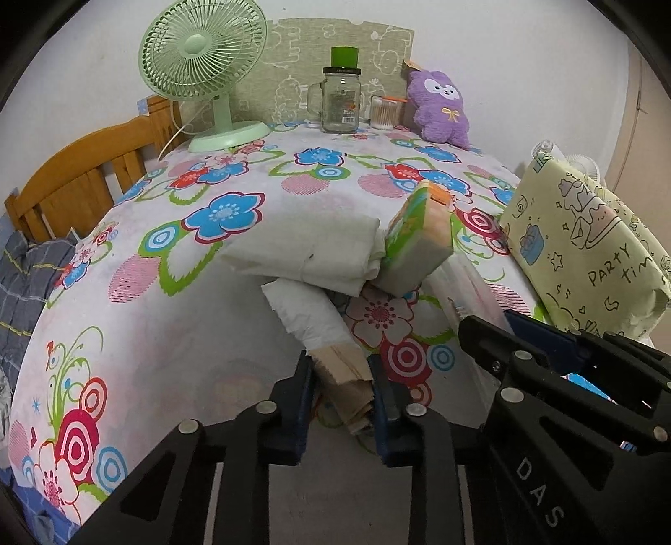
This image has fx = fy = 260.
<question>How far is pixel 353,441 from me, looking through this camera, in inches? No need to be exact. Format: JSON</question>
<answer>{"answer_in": 4}</answer>
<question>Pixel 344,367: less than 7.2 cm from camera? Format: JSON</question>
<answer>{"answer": false}</answer>
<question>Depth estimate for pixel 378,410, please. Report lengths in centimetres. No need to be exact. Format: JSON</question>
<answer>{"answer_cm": 8}</answer>
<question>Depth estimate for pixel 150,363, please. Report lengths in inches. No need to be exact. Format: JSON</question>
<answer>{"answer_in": 5}</answer>
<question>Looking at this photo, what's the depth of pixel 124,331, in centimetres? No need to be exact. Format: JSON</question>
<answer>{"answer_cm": 13}</answer>
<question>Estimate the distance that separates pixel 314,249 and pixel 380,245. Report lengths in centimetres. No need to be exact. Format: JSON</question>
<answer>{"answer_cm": 4}</answer>
